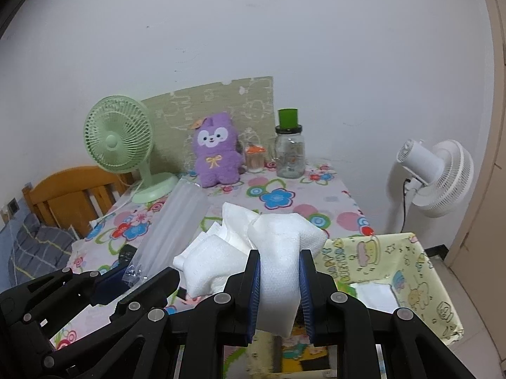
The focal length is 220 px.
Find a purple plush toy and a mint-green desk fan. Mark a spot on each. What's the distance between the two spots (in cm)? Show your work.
Purple plush toy: at (217, 163), depth ≈ 56.2 cm
Mint-green desk fan: at (118, 128), depth ≈ 39.1 cm
Difference in the image plane ≈ 23.1 cm
Depth difference = 56.2 - 39.1 = 17.1 cm
Distance = sqrt(difference in the image plane^2 + depth difference^2) = sqrt(23.1^2 + 17.1^2) = 28.7 cm
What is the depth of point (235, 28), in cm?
47.5
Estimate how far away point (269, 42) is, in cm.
50.9
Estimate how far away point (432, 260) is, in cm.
110.0
